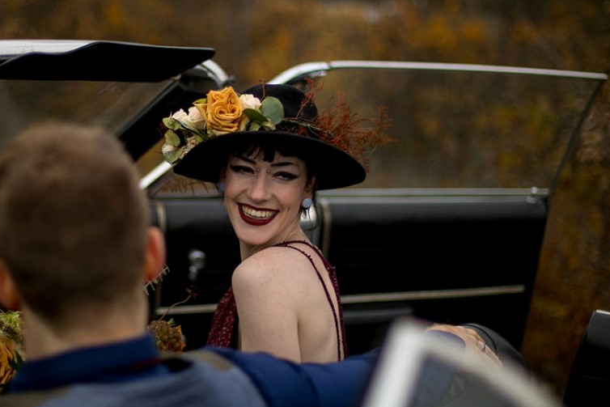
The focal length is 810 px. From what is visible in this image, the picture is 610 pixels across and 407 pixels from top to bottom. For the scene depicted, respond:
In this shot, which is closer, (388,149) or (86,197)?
(86,197)

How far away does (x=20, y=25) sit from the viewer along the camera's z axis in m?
11.4

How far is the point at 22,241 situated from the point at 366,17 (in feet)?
40.6

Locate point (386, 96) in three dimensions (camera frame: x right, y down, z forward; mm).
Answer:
(770, -1016, 7749)

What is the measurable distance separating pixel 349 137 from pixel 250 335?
0.79m

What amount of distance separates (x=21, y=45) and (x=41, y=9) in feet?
35.6

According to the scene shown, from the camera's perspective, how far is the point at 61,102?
10.5 ft

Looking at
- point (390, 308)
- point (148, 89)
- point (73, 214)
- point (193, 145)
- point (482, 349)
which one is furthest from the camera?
point (390, 308)

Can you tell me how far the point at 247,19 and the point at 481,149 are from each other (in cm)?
711

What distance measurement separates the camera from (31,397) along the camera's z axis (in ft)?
4.12

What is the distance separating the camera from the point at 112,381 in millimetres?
1281

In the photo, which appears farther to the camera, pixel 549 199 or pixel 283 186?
pixel 549 199

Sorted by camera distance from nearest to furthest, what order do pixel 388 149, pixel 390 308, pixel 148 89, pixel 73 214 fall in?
pixel 73 214
pixel 148 89
pixel 390 308
pixel 388 149

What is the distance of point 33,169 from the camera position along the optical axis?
1.25 meters

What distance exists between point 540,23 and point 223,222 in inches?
342

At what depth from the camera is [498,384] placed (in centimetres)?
118

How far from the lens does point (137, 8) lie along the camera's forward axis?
13112 mm

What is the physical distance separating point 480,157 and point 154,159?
385 centimetres

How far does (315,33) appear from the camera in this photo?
13.0 metres

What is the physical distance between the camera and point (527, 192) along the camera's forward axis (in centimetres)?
476

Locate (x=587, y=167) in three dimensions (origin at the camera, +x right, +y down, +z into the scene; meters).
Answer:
(1.79, -0.23, 5.29)

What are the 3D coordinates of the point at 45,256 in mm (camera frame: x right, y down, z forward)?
(-406, 83, 1250)

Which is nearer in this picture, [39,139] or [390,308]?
[39,139]
